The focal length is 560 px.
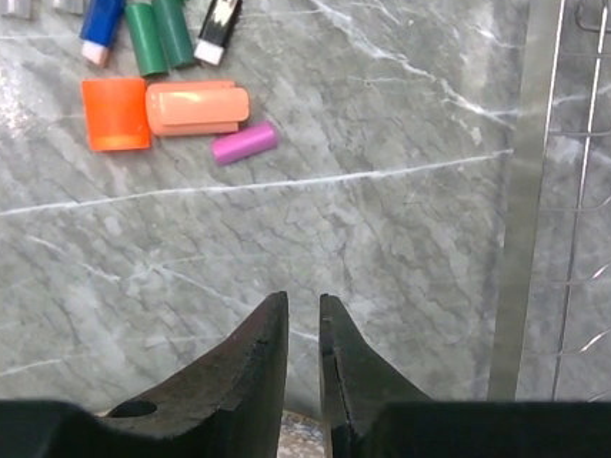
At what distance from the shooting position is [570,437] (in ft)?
0.105

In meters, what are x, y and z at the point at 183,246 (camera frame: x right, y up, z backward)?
(-0.060, -0.008, -0.277)

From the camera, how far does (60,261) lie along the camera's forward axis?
27.0 centimetres

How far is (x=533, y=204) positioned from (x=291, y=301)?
0.132 m

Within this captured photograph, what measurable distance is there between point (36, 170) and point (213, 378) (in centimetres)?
21.1

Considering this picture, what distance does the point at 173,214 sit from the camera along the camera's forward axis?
0.274 m

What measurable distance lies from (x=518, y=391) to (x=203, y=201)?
0.206 meters

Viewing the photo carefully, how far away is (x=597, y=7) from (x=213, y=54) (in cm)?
19.8

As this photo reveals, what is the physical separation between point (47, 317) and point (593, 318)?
0.965ft

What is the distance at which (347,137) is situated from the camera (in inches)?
10.99

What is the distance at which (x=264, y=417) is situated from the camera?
0.105 meters

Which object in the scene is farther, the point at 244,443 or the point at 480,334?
the point at 480,334

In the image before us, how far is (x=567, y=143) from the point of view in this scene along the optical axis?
29.6 cm

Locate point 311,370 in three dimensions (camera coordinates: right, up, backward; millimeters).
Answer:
(3, -75, -298)

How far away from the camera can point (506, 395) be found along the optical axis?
0.302 metres

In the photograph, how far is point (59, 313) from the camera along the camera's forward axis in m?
0.274

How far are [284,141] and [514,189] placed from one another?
12.2 centimetres

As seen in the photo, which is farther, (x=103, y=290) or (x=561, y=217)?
(x=561, y=217)

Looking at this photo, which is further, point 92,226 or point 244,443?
point 92,226

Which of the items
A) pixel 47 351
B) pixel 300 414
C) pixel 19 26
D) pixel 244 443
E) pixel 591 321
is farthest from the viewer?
pixel 591 321

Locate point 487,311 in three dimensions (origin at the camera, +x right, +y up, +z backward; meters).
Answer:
(0.101, -0.046, -0.306)

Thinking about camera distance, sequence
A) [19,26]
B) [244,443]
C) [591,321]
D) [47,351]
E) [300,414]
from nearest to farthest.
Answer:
[244,443] < [19,26] < [47,351] < [300,414] < [591,321]

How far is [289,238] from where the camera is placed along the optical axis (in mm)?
284
